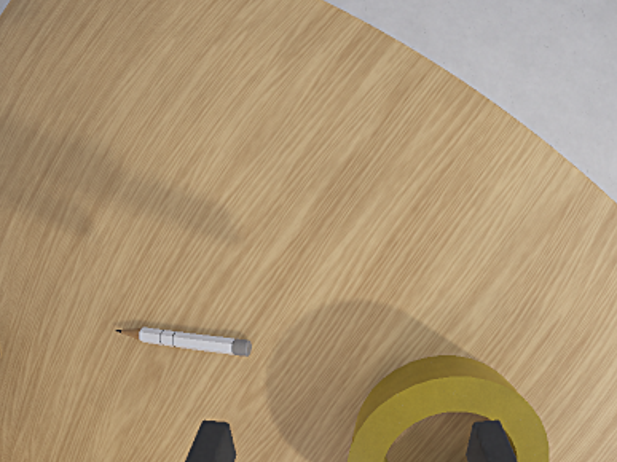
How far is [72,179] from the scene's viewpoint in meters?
0.297

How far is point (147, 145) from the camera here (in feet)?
0.930

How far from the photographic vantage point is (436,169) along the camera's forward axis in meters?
0.243

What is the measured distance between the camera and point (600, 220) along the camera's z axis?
21.9 cm

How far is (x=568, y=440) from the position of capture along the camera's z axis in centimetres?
21.2

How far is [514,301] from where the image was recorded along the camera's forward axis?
0.228 metres

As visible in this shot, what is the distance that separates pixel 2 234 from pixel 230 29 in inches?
10.55

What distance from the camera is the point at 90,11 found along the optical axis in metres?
0.310

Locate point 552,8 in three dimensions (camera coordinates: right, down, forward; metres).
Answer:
(0.572, -0.571, 0.796)

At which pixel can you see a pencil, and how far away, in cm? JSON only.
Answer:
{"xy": [190, 341], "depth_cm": 25.6}

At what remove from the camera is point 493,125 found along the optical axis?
0.780 ft

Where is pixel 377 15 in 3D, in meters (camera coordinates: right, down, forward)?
(0.146, -0.511, 0.876)

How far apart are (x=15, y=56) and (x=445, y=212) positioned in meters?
0.431
